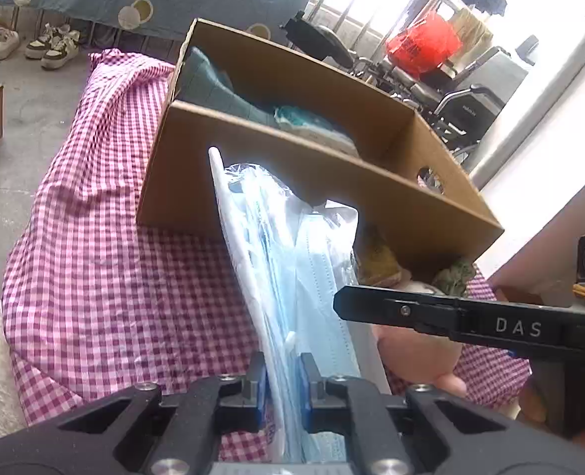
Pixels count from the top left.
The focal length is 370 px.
Input: Can you measure the surface at 519,56 to the surface at 272,145?
Output: Roughly 193.3 cm
Input: what's the real distance the surface at 476,151 to the surface at 181,29
Output: Roughly 141.3 cm
Input: 360 cm — is the surface at 181,29 closer than that to the camera? (Y/N)
Output: Y
